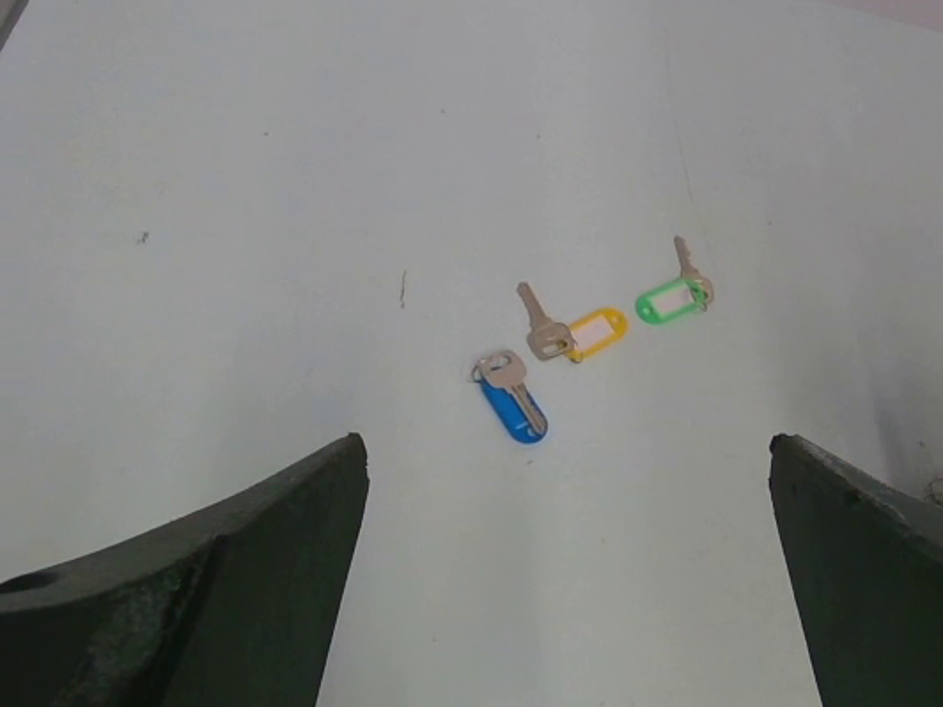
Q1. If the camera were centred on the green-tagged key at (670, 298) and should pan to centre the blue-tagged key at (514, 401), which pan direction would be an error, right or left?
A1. right

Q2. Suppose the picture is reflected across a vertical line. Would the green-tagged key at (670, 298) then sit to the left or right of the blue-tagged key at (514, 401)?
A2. left

